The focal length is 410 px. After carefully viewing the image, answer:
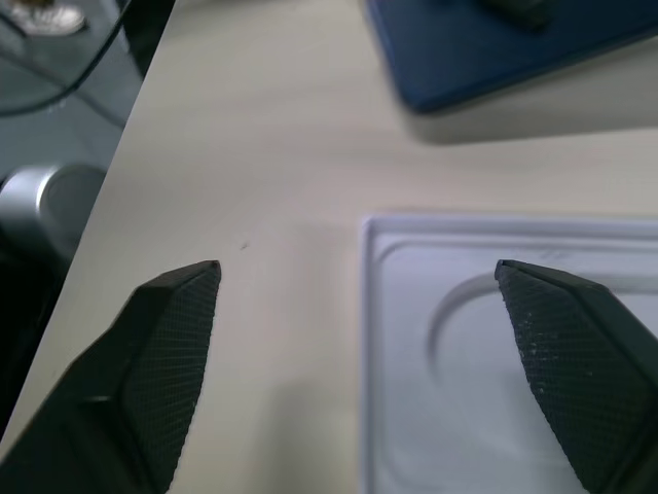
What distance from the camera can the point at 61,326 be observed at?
0.491ft

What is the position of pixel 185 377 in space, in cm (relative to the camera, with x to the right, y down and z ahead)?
(-2.6, 2.5, 7.7)

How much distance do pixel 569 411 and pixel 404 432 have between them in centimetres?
5.8

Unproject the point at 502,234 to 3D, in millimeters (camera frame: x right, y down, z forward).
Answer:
(70, -5, 158)

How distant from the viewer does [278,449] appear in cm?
11.6

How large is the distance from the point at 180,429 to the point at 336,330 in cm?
7.0

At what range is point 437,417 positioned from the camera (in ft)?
0.399

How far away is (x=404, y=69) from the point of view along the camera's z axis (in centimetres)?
19.5

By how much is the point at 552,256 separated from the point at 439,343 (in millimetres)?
57

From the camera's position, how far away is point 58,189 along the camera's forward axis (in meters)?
0.315

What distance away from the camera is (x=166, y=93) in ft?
0.720

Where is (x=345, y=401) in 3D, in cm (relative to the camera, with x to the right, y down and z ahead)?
(0.7, 4.8, 12.5)

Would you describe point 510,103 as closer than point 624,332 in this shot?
No

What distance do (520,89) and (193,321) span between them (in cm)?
19.4

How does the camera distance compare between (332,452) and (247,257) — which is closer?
(332,452)

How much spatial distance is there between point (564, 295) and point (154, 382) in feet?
0.242

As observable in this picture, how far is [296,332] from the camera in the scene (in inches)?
5.35

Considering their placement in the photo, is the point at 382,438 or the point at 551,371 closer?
the point at 551,371

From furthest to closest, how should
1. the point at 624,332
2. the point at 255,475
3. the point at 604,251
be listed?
the point at 604,251
the point at 255,475
the point at 624,332

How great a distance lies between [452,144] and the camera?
0.183 metres

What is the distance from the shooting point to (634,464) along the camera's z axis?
60 mm

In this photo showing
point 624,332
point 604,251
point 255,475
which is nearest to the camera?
point 624,332
